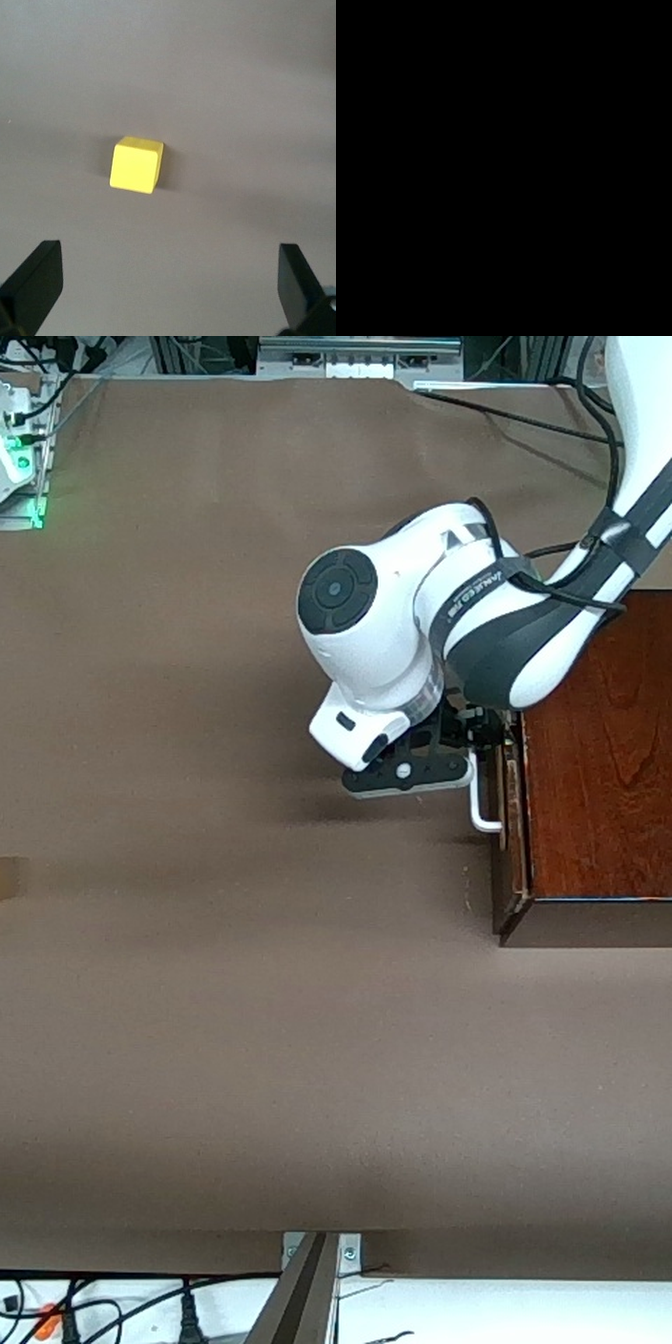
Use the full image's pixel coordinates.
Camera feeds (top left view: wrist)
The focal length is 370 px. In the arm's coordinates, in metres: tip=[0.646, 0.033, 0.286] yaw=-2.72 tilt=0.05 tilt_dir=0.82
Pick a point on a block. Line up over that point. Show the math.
Block: pixel (136, 165)
Going straight down, the gripper lands at: (199, 134)
Error right in the image: about -0.068 m
Error up in the image: about -0.027 m
Image right, in the arm's axes = (cos(yaw), sin(yaw)) = (cos(-2.72), sin(-2.72)) = (-0.912, -0.409)
Image up, in the arm's axes = (-sin(yaw), cos(yaw)) = (0.409, -0.912)
Move = error right * image right + error up * image up = -0.068 * (-0.912, -0.409) + (-0.027) * (0.409, -0.912) = (0.051, 0.052) m
New position = tip + move = (0.646, 0.033) + (0.051, 0.052) = (0.697, 0.085) m
Distance to move = sqrt(0.051^2 + 0.052^2) = 0.073 m
Lined up to begin with (within 0.02 m)? 0.073 >= 0.02, so no
